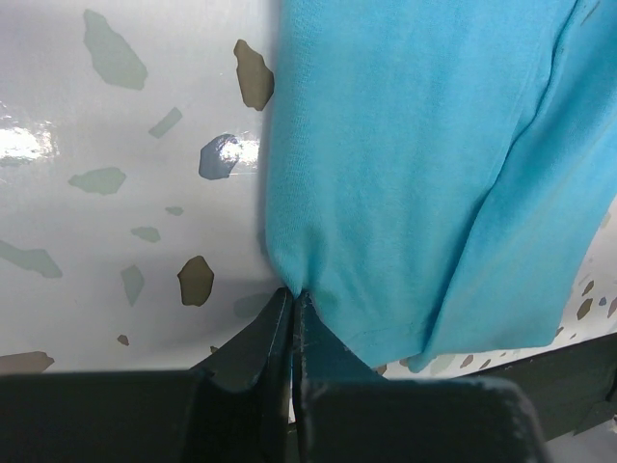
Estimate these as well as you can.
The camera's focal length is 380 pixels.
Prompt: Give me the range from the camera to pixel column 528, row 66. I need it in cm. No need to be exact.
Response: 15 cm or so.

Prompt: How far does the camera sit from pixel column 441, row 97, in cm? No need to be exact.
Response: Somewhere near 14 cm.

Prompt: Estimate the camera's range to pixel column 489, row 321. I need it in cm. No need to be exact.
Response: The camera is 20 cm from pixel column 489, row 321.

